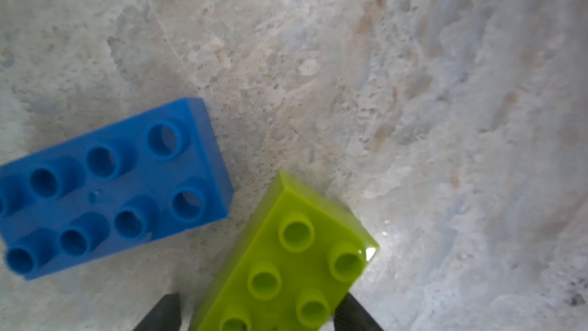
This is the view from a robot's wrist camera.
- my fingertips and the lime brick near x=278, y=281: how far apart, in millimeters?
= 36
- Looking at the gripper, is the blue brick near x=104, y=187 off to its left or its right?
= left
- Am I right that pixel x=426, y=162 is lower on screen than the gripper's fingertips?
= no
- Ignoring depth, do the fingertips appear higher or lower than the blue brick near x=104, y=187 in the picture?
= lower
